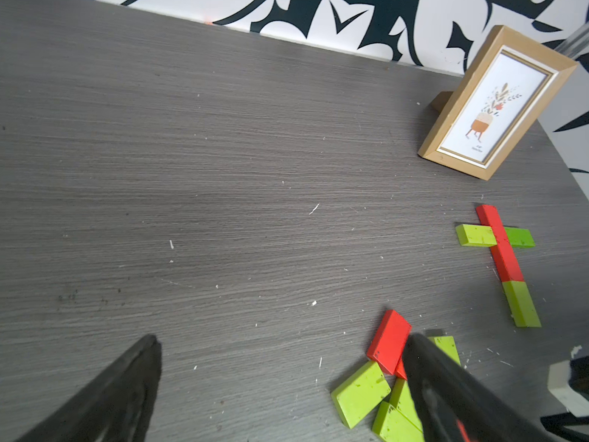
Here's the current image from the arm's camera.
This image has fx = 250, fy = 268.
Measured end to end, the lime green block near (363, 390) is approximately 6.2 cm.
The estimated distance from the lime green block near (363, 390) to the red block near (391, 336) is 6.5 cm.
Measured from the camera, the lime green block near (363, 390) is 26.4 cm away.
